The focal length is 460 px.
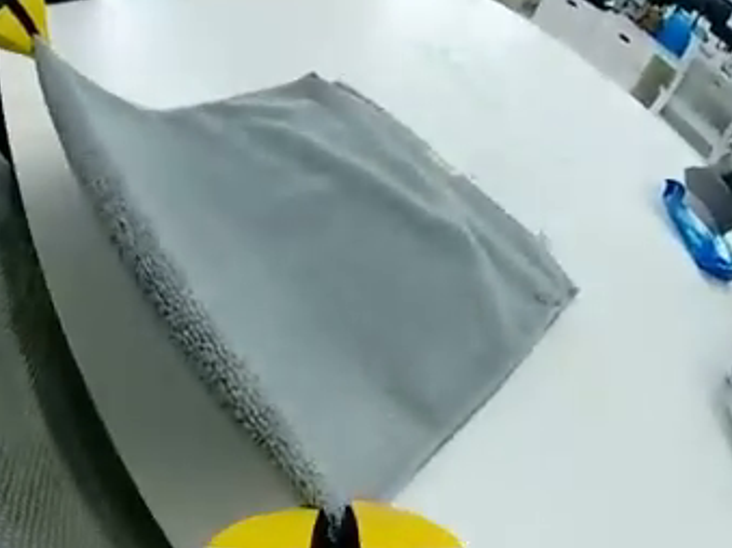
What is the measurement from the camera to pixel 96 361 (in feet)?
0.726

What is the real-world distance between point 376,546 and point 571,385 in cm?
27.6

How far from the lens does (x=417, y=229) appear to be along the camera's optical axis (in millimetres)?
345

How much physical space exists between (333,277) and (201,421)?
0.422 ft

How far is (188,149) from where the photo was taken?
1.113 ft

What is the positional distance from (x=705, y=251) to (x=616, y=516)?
17.06 inches

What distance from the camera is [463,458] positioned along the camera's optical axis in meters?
0.252

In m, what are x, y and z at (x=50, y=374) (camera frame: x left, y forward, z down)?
(0.176, 0.207, 0.055)

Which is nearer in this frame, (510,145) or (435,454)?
(435,454)

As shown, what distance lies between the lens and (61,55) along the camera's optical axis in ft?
1.343

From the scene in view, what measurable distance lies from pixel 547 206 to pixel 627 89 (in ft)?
8.138

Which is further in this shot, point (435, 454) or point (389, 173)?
point (389, 173)

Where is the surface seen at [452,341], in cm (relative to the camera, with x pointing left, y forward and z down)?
(-5.8, 29.8, 4.5)

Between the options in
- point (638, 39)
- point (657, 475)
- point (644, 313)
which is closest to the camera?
point (657, 475)

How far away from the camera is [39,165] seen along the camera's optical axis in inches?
11.70

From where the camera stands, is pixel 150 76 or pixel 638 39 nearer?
pixel 150 76

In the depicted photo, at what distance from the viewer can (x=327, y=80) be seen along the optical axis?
1.583 feet

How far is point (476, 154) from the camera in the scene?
18.43 inches

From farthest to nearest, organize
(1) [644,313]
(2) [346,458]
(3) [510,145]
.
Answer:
1. (3) [510,145]
2. (1) [644,313]
3. (2) [346,458]

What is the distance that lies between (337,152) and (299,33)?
300 mm

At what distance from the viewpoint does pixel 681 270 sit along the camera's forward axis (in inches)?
18.92

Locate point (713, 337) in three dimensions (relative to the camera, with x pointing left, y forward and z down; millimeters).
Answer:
(-416, 424, 66)

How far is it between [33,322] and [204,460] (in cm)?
13.7
